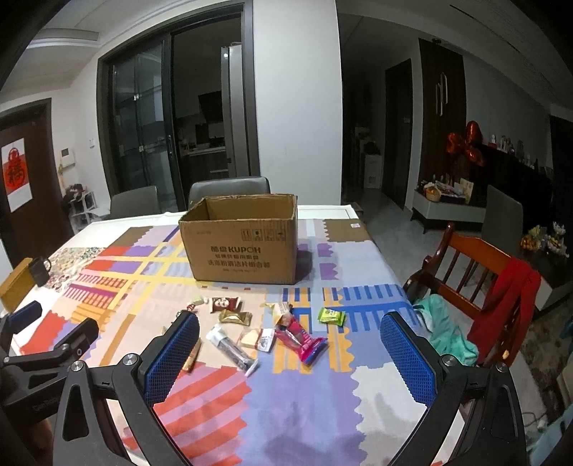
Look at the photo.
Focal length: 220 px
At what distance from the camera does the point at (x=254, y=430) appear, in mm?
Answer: Around 208mm.
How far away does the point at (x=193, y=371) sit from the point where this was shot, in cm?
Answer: Looks like 28.2cm.
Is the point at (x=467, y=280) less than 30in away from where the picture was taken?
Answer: No
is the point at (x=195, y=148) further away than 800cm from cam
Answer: No
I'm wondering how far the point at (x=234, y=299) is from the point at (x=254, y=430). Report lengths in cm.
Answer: About 24.4cm, straight-line.
